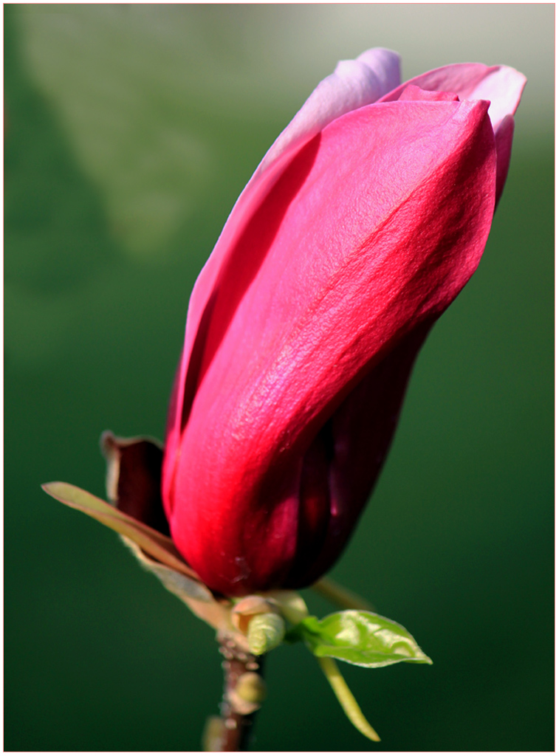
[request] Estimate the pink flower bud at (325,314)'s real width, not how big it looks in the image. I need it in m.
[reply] About 0.033 meters, judging by the image.
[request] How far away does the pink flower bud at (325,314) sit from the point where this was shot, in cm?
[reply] The camera is 14.2 centimeters from the pink flower bud at (325,314).
